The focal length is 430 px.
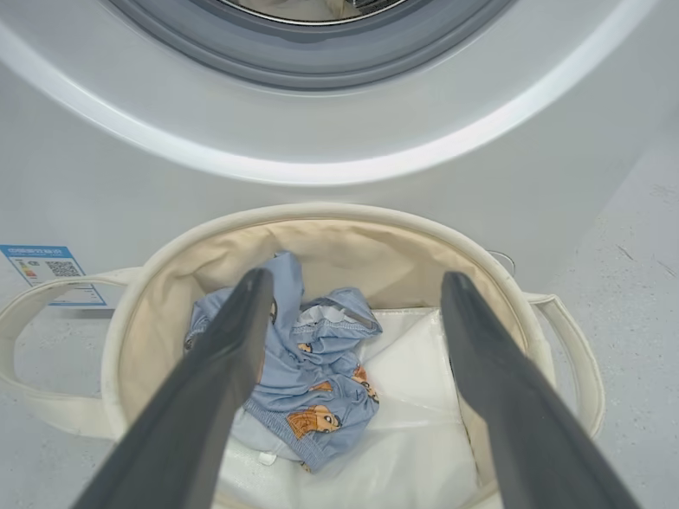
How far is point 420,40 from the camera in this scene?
288mm

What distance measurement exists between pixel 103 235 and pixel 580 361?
1.466 feet

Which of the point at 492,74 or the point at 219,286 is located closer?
the point at 492,74

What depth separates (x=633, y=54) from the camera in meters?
0.276

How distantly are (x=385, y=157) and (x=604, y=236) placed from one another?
1.680 feet

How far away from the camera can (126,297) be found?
31.1 centimetres

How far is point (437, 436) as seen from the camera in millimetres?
382

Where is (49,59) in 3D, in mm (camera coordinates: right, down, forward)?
(-197, -132, 291)

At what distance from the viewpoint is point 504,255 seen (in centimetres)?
45.7

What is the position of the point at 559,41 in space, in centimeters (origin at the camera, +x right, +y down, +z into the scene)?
(15.7, -15.2, 28.8)

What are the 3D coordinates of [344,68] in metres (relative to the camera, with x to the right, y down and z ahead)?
(0.003, -0.136, 0.308)

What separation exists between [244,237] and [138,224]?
0.103m

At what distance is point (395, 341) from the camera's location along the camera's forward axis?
429mm

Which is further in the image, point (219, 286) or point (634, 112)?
point (219, 286)

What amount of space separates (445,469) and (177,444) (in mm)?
339

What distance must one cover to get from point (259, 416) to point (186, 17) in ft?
0.972

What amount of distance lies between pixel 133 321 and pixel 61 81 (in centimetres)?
17.5

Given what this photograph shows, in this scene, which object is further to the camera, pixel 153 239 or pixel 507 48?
pixel 153 239

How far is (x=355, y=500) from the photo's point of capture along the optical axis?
1.133ft

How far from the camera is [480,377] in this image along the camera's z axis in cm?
8.1

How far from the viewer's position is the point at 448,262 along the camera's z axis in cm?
37.5
